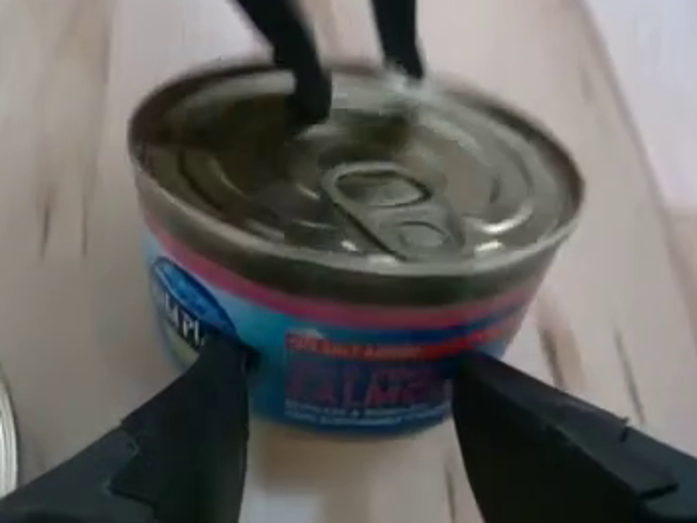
[INFO] point (x=555, y=334) depth from viewpoint: 7 inches
[INFO] point (x=431, y=36) depth from viewpoint: 9 inches
[INFO] point (x=437, y=154) depth from viewpoint: 5 inches
[INFO] point (x=279, y=346) depth from viewpoint: 4 inches
[INFO] point (x=644, y=350) depth from viewpoint: 7 inches
[INFO] point (x=451, y=512) depth from viewpoint: 6 inches
[INFO] estimated 3D distance, point (x=141, y=454) to point (x=451, y=512): 4 inches
[INFO] spatial distance point (x=437, y=154) to point (x=431, y=36): 5 inches
